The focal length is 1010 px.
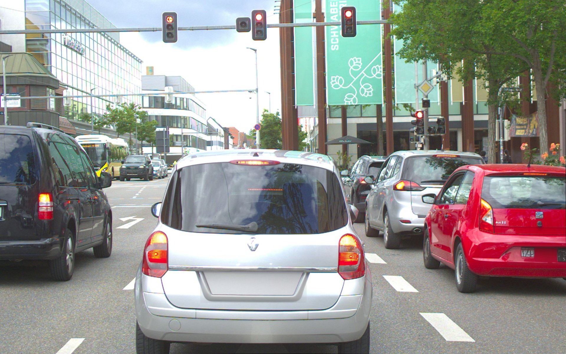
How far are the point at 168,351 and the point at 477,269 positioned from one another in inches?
193

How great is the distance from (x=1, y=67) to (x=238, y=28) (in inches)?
1658

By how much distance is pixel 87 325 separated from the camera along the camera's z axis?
9087 millimetres

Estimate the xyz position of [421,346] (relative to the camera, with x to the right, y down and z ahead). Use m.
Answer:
(1.15, 1.41, 8.33)

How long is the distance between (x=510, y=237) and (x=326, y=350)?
4547mm

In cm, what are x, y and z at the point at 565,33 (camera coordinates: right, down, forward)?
(666, -325, 2366)

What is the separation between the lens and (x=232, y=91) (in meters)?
65.2

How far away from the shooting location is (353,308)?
674 cm

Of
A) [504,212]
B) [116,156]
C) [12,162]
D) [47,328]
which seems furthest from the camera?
[116,156]

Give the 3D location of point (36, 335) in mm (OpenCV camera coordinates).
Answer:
(-2091, 1378, 8652)

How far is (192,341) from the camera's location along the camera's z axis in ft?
22.0

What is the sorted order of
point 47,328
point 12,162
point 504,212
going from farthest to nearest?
1. point 12,162
2. point 504,212
3. point 47,328

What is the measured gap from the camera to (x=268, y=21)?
3450 cm

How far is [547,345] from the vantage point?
8.45m

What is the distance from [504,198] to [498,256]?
68cm

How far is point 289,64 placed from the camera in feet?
258

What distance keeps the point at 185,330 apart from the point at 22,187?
23.0ft

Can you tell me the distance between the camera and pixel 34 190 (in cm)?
1104

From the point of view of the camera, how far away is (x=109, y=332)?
8777 millimetres

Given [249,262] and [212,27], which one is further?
[212,27]

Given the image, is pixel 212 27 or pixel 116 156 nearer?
pixel 212 27

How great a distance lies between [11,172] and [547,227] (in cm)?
673
